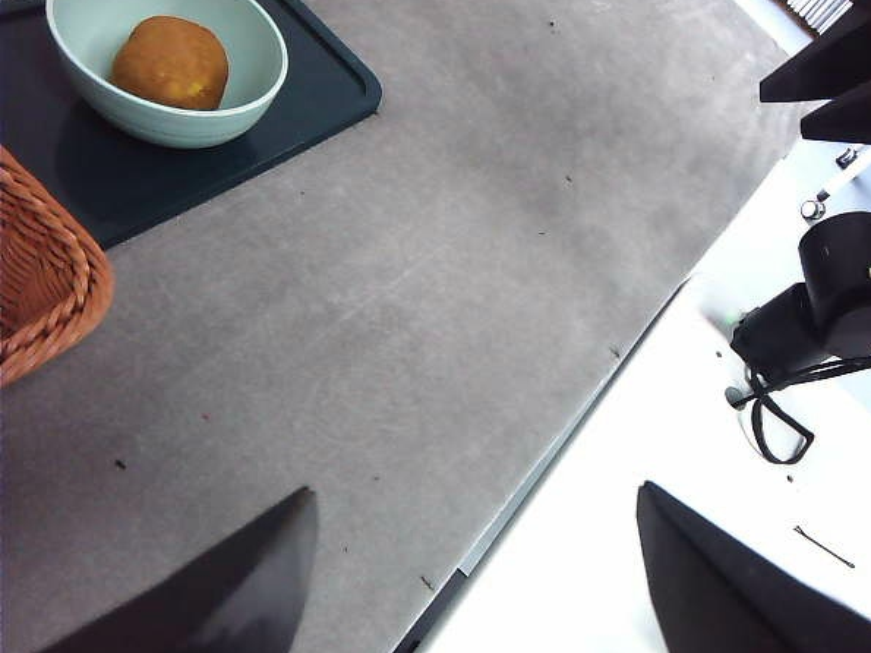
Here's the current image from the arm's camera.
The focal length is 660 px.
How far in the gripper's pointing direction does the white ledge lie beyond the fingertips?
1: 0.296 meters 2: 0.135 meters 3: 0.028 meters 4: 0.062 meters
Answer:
1
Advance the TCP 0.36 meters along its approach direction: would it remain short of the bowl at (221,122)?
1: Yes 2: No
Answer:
2
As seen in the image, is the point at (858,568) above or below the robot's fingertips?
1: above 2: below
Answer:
2
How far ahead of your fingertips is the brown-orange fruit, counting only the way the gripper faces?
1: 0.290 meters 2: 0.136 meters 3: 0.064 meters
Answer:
1
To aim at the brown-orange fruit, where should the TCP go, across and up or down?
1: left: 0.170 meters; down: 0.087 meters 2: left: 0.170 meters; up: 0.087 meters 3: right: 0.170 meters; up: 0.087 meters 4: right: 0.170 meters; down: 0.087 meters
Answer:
2
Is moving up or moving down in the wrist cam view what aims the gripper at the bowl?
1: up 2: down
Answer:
1
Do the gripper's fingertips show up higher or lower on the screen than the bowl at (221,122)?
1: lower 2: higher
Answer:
1
